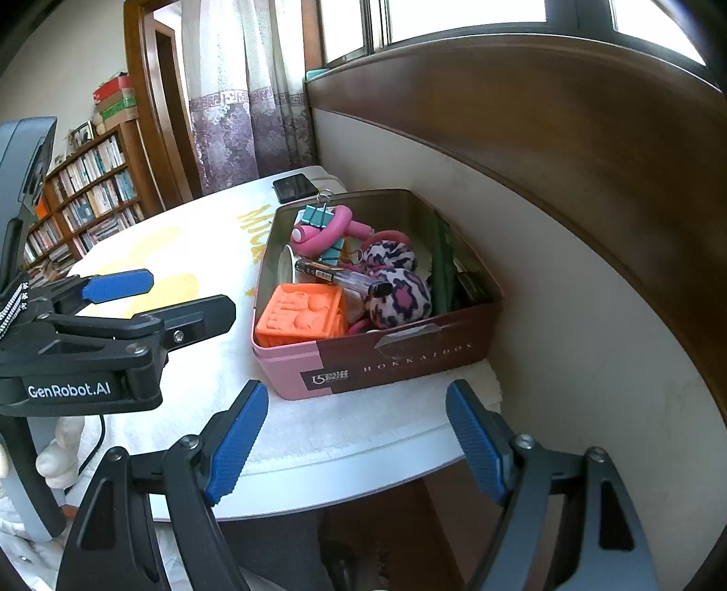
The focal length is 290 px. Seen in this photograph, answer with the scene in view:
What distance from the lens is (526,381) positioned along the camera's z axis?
0.203 meters

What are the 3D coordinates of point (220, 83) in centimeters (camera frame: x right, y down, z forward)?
(-46.2, -70.7, 65.3)

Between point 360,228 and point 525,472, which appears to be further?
point 360,228

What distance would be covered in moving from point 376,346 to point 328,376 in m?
0.040

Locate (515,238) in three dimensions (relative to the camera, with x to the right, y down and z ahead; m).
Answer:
(0.116, -0.045, 0.192)

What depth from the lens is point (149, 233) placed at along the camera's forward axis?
529 mm

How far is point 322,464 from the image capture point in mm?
161

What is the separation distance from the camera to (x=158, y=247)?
0.453 metres

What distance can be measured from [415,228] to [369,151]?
7.75 inches

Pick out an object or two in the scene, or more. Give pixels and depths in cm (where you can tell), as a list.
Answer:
- curtain (242, 108): 74.2 cm
- black phone (295, 187): 55.8 cm
- orange embossed block (302, 312): 19.4 cm
- leopard-print scrunchie (399, 294): 20.3 cm
- pink ring toy (320, 233)

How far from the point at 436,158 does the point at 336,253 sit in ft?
0.488

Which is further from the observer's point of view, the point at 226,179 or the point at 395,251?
the point at 226,179

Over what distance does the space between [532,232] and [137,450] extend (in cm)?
35.7

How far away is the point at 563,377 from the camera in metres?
0.159

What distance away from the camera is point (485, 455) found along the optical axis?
70 mm

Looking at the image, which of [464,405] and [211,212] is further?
[211,212]

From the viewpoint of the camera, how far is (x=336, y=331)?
0.653 feet

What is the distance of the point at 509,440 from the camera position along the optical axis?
0.231 ft
